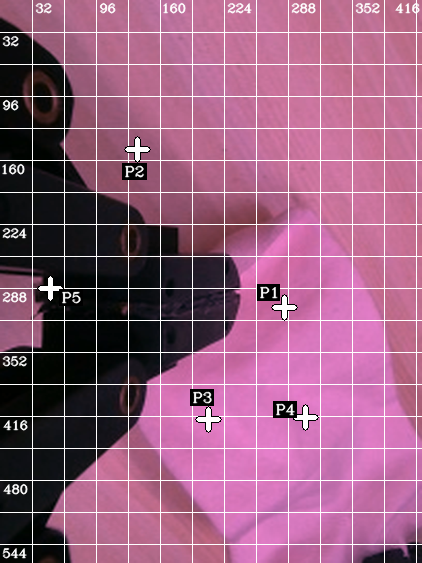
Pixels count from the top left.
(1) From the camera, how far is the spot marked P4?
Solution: 14.3 cm
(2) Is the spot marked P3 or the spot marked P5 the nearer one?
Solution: the spot marked P5
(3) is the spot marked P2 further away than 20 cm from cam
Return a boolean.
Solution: false
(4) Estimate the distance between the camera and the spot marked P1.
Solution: 12.3 cm
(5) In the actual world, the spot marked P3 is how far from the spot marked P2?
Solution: 7.7 cm
